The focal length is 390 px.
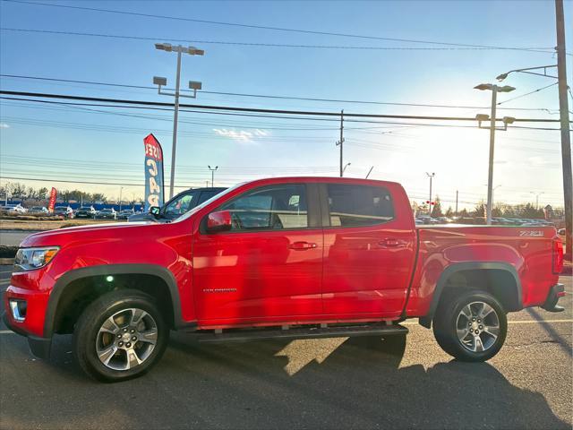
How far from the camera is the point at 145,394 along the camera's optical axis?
129 inches

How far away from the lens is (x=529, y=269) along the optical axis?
445cm

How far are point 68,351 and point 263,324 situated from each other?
224 centimetres

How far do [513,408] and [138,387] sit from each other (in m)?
3.16

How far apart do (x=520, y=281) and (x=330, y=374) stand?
7.95 feet

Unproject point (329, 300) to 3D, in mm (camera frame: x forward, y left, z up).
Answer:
(3836, -427, -841)

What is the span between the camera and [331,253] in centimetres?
382

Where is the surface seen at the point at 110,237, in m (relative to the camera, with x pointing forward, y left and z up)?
(3.40, 1.53, -0.20)

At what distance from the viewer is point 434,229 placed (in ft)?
13.7

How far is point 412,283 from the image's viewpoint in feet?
13.3

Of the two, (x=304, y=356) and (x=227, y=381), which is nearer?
(x=227, y=381)

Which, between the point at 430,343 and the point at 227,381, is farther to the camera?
the point at 430,343

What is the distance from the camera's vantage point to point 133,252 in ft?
11.2

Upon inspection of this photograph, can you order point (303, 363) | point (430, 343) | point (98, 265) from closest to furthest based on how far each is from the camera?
point (98, 265), point (303, 363), point (430, 343)

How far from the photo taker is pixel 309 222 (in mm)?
3887

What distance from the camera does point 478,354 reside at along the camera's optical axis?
4184mm

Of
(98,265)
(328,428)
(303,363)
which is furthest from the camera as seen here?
(303,363)

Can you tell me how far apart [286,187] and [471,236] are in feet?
6.88

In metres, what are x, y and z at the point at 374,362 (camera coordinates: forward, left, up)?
(4.14, -0.93, -1.56)

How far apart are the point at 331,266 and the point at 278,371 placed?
1.15 m

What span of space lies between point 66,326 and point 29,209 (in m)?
67.3

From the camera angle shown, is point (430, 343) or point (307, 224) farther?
point (430, 343)

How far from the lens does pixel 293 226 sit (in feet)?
12.6
